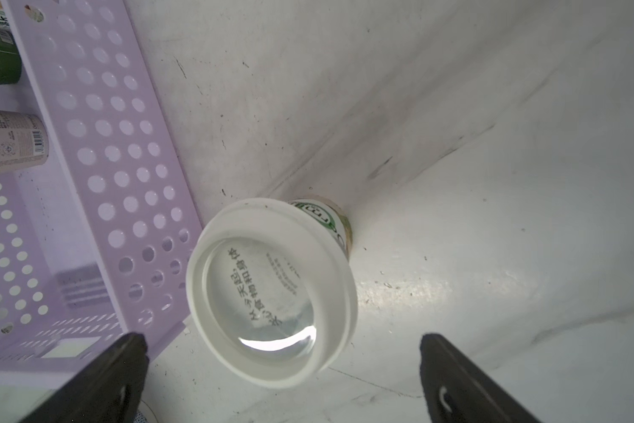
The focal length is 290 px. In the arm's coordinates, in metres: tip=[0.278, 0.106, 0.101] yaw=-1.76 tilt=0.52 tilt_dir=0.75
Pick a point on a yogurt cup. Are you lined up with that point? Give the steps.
Yogurt cup: at (270, 291)
Spot straight below the gripper: (304, 317)
Gap right in the picture ≈ -0.015 m
Gap up in the picture ≈ 0.007 m
Picture right, in the arm's axes = (cos(yaw), sin(yaw)) = (cos(-1.76), sin(-1.76)) = (-0.188, -0.982)
Picture up, in the arm's axes = (-sin(yaw), cos(yaw)) = (0.982, -0.188)
Move = gap right × picture right + gap up × picture up = -0.015 × (-0.188, -0.982) + 0.007 × (0.982, -0.188) = (0.010, 0.013) m
New position = tip + move = (0.278, 0.106) + (0.010, 0.013) = (0.288, 0.119) m
Length of the move = √(0.010² + 0.013²) = 0.016 m
Lined up (within 0.02 m)? 0.016 < 0.02, so yes
